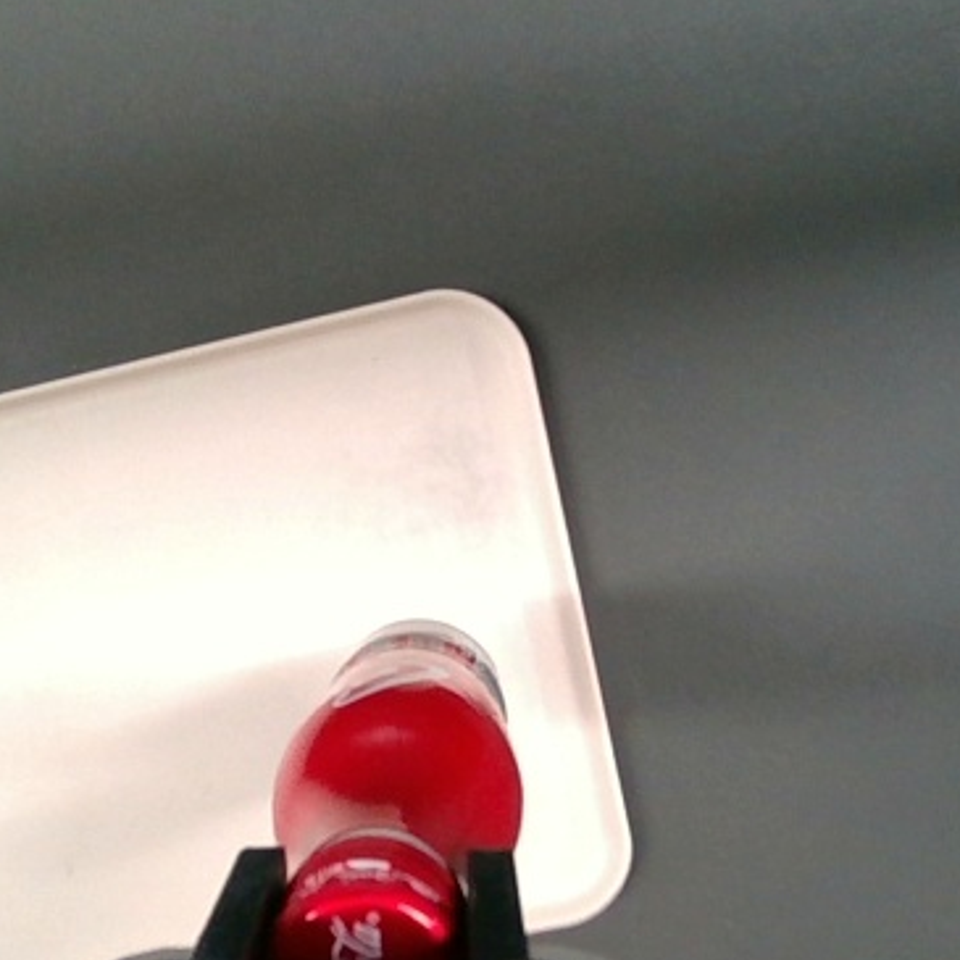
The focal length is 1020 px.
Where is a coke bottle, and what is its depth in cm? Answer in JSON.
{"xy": [398, 774], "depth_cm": 17.9}
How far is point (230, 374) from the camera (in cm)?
40.6
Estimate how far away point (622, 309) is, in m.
0.40
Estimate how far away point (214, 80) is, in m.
0.39
